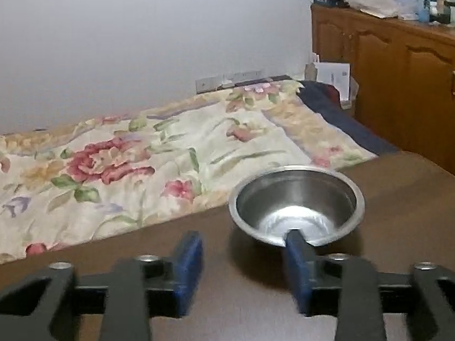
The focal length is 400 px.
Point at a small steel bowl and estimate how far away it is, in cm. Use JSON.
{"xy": [299, 207], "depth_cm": 41.1}
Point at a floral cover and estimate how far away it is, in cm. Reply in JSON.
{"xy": [113, 161], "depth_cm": 109.5}
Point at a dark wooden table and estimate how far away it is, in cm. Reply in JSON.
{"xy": [430, 236], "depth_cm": 36.4}
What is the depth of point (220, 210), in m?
0.431
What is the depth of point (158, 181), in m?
0.991
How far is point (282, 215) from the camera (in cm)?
40.7
